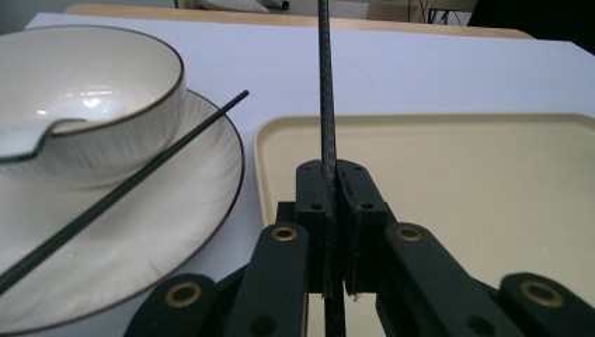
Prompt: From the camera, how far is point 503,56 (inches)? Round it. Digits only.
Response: 17

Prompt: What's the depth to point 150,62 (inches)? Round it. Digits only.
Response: 8

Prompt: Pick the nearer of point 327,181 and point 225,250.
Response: point 327,181

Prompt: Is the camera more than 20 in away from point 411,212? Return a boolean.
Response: false

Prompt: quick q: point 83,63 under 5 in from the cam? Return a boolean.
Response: false

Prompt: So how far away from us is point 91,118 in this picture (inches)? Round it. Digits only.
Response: 8

